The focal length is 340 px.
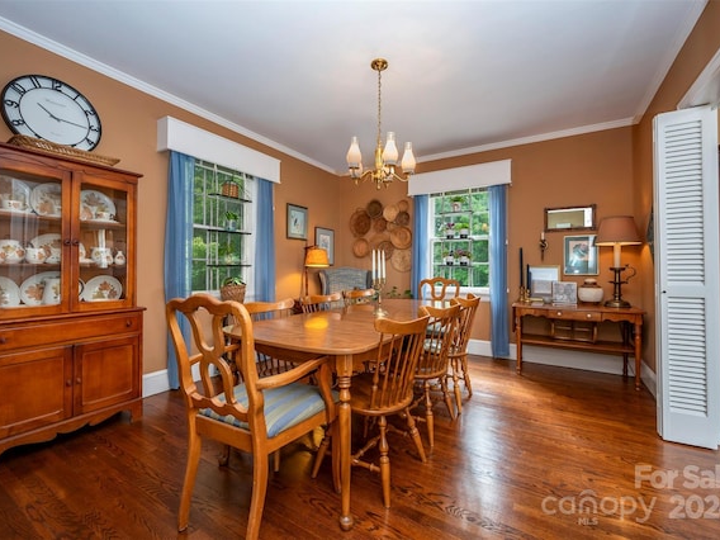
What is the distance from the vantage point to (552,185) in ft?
13.1

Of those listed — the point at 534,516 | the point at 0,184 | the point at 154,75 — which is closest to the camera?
the point at 534,516

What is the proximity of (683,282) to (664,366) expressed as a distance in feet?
1.86

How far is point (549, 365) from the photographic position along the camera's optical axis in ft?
12.9

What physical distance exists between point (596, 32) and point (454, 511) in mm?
3031

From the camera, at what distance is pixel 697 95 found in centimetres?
206

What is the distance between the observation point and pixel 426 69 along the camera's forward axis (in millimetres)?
2689

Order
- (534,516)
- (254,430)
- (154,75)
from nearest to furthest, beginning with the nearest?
(254,430)
(534,516)
(154,75)

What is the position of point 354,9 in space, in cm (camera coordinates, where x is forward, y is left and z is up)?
(207, 4, 159)

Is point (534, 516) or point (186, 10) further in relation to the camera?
point (186, 10)

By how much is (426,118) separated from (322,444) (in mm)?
3215

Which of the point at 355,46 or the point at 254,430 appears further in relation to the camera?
the point at 355,46

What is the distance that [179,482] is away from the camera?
1.78m

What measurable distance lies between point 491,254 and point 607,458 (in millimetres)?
2627

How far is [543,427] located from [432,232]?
9.63ft

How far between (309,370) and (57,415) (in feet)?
5.97

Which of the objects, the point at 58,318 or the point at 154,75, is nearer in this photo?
the point at 58,318

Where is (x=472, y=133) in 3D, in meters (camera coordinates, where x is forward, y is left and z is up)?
(4.00, -1.32, 1.61)

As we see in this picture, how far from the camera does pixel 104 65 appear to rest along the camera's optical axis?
2686mm

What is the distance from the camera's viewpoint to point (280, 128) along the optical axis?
388cm

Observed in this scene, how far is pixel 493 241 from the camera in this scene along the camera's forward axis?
4239mm

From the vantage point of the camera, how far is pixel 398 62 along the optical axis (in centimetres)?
260

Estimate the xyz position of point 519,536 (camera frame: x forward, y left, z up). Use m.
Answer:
(1.41, -0.66, -1.10)
